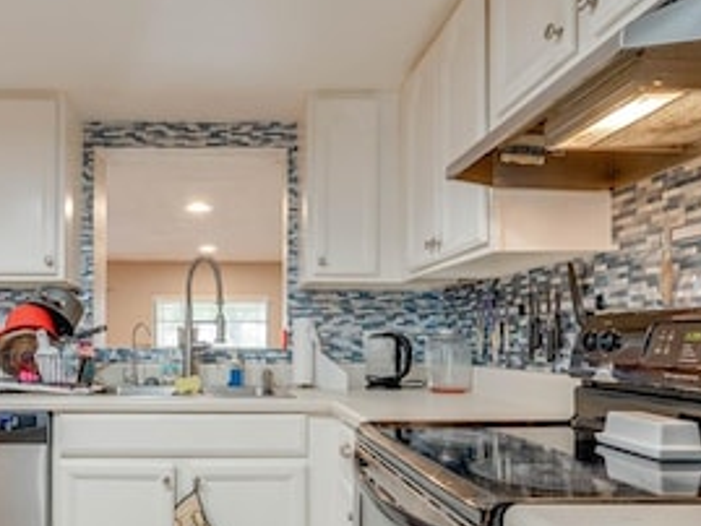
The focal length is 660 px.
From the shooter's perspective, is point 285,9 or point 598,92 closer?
point 598,92

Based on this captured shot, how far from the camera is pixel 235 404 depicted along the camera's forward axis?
6.92 feet

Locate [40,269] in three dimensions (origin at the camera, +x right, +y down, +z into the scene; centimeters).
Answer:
(-120, 2, 237)

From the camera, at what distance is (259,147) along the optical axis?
2.92 meters

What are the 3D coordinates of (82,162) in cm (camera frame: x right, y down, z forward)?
(-116, -43, 274)

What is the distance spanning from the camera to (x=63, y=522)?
1960 millimetres

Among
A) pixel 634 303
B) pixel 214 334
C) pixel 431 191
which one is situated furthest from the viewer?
pixel 214 334

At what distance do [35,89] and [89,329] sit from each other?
0.95 meters

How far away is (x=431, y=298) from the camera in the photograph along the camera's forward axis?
2907 millimetres

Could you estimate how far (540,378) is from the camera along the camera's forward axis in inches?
82.1

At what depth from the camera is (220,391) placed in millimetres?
2537

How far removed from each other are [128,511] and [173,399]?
1.31ft

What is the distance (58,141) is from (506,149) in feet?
5.58

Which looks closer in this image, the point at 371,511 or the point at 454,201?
the point at 371,511

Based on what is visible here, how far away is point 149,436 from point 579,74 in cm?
159

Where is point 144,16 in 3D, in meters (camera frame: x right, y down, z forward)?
(-0.63, -0.73, 2.00)

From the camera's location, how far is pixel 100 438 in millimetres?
2016

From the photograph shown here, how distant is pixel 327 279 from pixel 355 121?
619 millimetres

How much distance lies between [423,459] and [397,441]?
0.21 meters

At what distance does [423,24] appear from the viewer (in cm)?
218

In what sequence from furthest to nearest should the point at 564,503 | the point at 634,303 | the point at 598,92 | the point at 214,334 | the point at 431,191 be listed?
1. the point at 214,334
2. the point at 431,191
3. the point at 634,303
4. the point at 598,92
5. the point at 564,503

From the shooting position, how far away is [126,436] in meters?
2.03

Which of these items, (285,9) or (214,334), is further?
(214,334)
